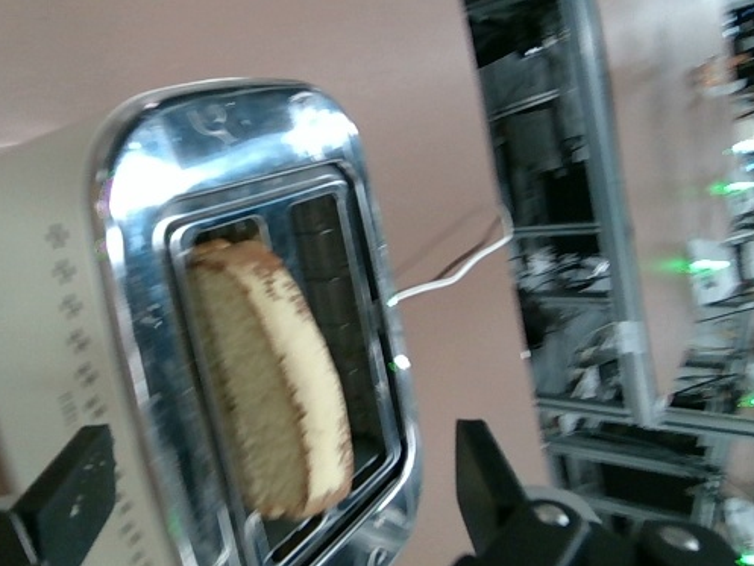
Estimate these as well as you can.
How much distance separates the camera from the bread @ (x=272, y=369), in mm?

201 mm.

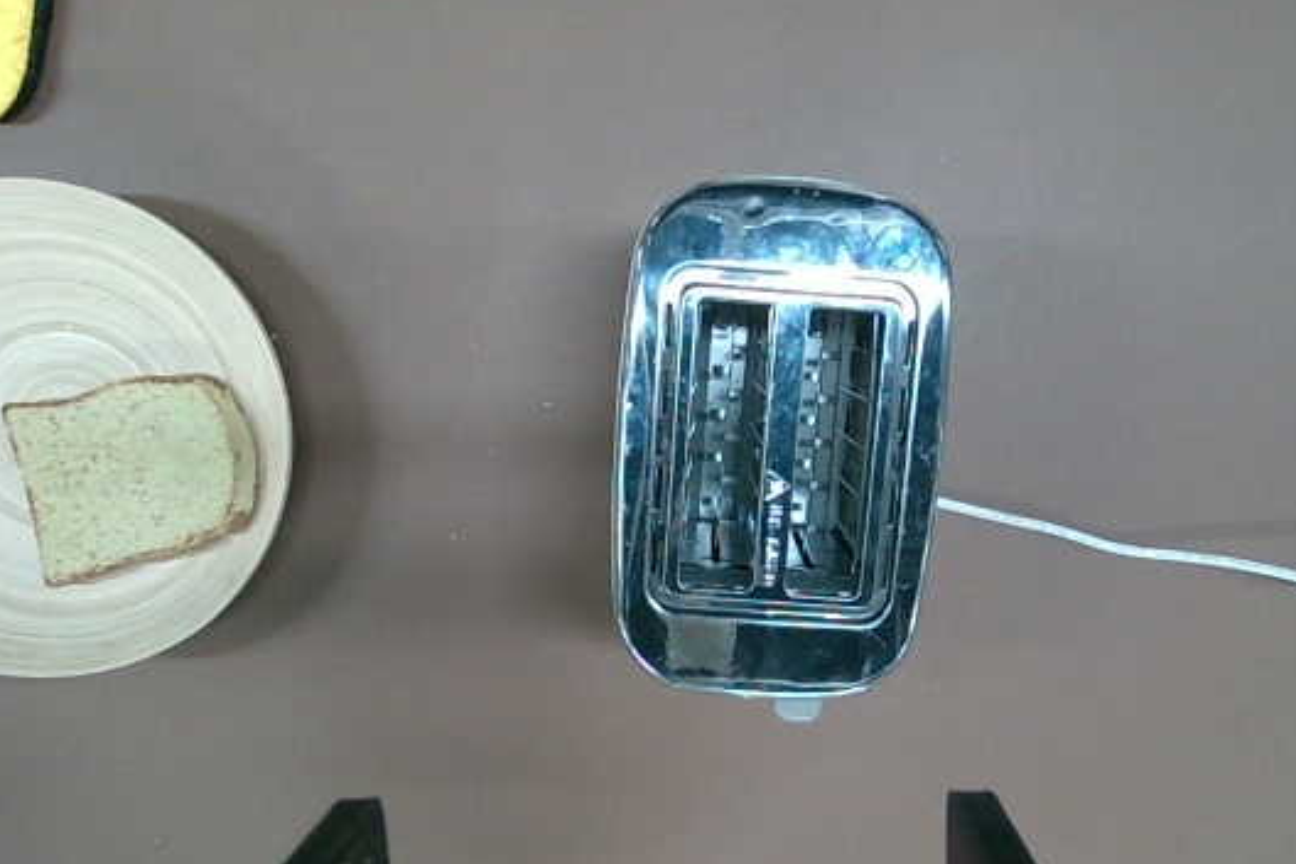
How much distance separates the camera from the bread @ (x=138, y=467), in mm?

586 mm.

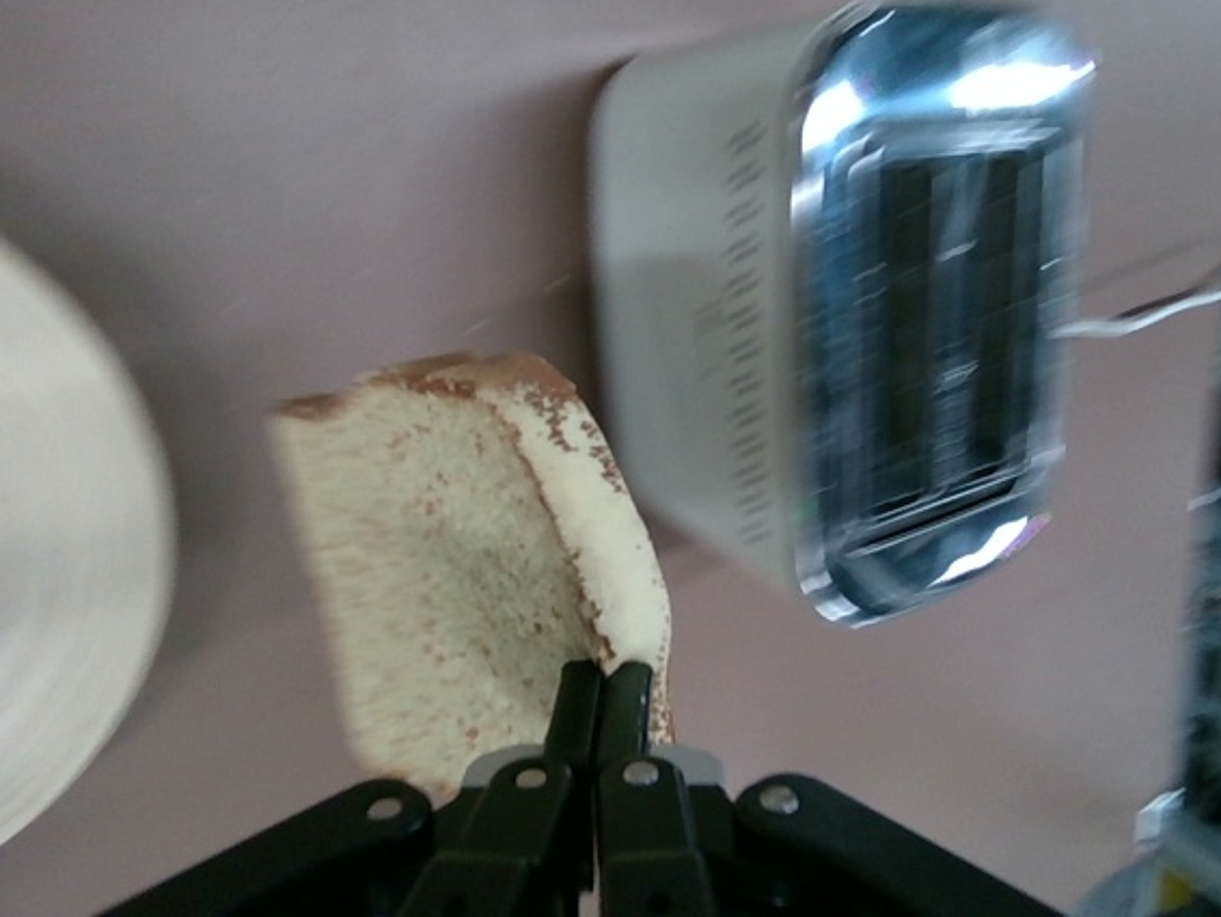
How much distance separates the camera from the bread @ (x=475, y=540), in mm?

169 mm.

